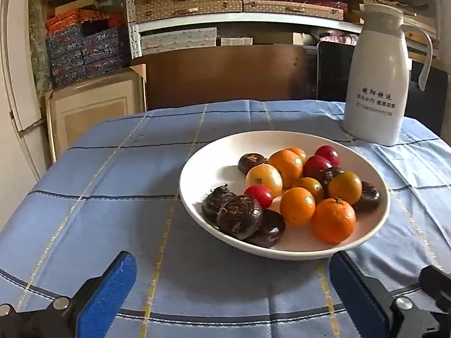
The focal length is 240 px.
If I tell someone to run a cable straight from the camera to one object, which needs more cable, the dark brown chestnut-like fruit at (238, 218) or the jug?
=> the jug
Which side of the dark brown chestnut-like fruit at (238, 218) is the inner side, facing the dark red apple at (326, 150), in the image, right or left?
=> right
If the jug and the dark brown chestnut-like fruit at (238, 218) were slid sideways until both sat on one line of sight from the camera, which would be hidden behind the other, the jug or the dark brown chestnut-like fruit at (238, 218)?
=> the jug
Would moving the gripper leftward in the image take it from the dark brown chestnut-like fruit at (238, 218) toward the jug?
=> no
